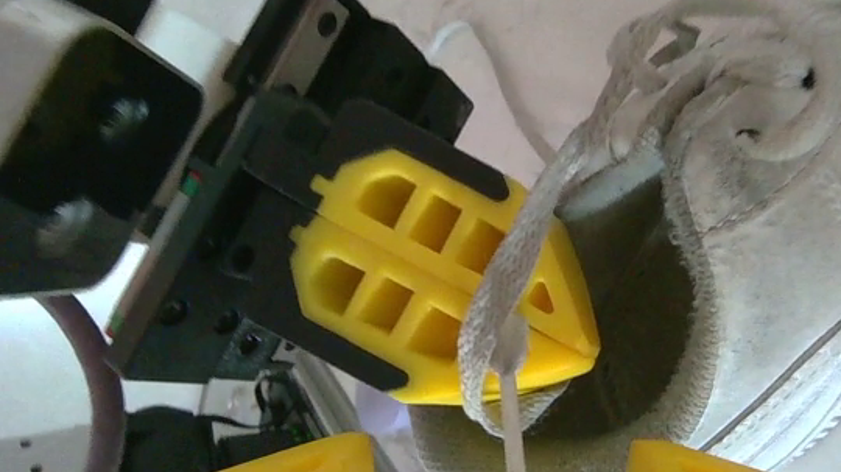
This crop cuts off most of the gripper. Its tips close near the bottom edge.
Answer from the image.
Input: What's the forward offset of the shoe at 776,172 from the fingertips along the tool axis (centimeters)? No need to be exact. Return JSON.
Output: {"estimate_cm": 3}
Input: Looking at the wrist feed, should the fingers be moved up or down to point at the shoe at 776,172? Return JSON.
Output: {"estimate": "up"}
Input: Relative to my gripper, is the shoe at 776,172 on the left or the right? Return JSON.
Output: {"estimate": "right"}
